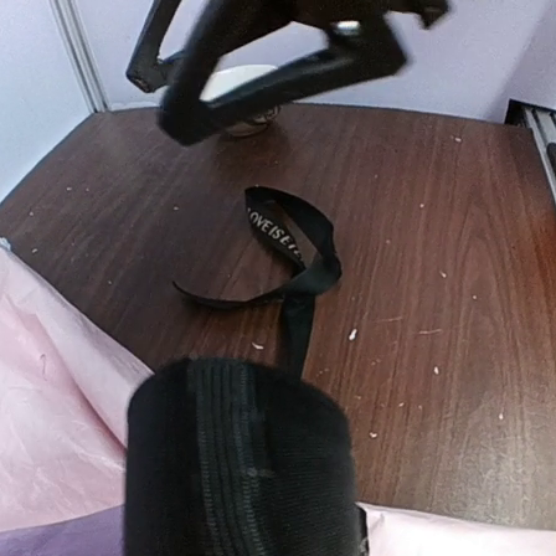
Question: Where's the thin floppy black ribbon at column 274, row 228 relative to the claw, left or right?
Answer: Left.

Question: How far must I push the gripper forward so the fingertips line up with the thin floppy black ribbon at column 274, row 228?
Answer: 29 cm.

